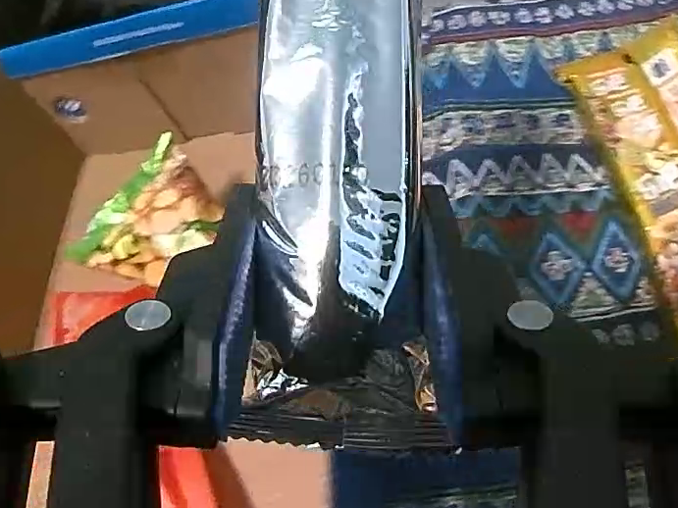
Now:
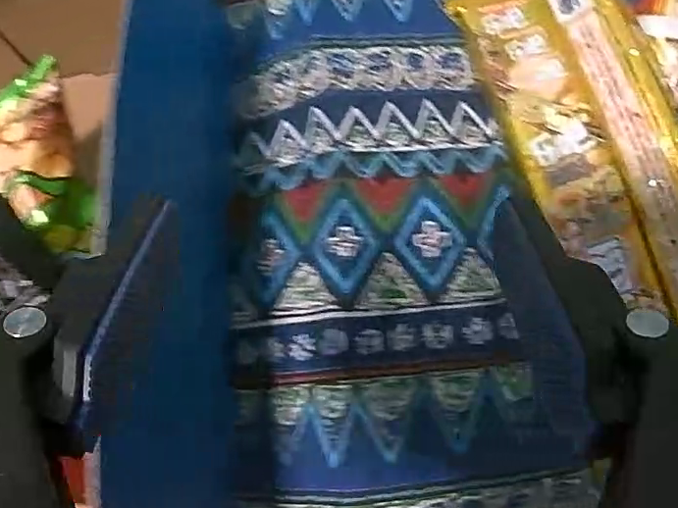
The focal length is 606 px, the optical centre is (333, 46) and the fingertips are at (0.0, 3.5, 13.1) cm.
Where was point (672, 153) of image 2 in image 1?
out of view
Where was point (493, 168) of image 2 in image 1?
[603, 208]
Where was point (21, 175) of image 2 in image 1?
[190, 224]
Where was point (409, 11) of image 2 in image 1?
[525, 79]
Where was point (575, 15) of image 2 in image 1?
[666, 78]
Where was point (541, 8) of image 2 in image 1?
[637, 73]
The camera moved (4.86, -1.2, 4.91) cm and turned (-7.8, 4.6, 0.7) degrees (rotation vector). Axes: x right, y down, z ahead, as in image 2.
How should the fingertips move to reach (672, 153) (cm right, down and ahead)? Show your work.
In image 1: out of view, so can't triangulate
Depth ~ 22.0 cm
Right of the camera ~ 14.1 cm
Down from the camera ~ 4.4 cm
From the fingertips = (right, down, depth) - fingertips = (14.1, 4.4, 22.0) - (0.0, 3.5, 13.1) = (14.1, 0.9, 8.9) cm
Is that point where the fingertips would close? no
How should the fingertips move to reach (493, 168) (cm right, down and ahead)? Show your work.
In image 1: (603, 208)
Lens distortion: too large to triangulate
Depth ~ 27.0 cm
Right of the camera ~ 7.4 cm
Down from the camera ~ 5.7 cm
From the fingertips = (right, down, depth) - fingertips = (7.4, 5.7, 27.0) - (0.0, 3.5, 13.1) = (7.4, 2.2, 13.9) cm
Is that point where the fingertips would close? no
